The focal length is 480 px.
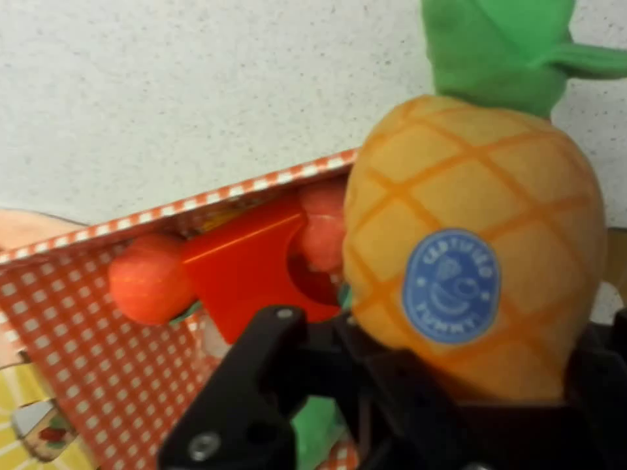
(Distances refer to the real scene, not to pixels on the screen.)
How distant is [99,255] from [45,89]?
0.11 m

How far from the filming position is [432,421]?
82 millimetres

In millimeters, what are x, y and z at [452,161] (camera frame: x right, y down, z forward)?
(32, -17, 108)

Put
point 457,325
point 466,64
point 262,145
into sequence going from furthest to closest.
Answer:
point 262,145
point 466,64
point 457,325

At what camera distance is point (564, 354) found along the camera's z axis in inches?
4.05

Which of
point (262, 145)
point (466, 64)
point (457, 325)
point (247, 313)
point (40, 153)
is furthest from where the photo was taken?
point (40, 153)

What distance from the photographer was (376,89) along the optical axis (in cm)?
27.0

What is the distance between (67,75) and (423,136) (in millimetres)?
264

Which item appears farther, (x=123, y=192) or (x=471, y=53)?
(x=123, y=192)

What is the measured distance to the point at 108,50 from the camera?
0.955 ft

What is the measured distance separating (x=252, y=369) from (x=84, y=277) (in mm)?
214

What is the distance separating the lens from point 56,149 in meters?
0.32

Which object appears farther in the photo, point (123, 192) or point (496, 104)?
point (123, 192)

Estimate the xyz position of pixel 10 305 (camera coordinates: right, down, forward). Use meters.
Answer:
(-0.150, 0.035, 0.253)

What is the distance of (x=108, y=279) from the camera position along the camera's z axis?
0.30 meters

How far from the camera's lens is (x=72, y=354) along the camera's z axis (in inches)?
10.75

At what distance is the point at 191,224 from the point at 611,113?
0.24m

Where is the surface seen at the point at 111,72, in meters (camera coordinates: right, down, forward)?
(-0.119, -0.096, 0.296)

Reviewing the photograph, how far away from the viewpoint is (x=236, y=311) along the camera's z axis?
262 mm

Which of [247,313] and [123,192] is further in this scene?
[123,192]

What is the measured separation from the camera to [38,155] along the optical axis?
325 millimetres

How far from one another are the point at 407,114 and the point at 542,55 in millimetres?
38

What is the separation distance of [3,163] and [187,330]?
6.33 inches
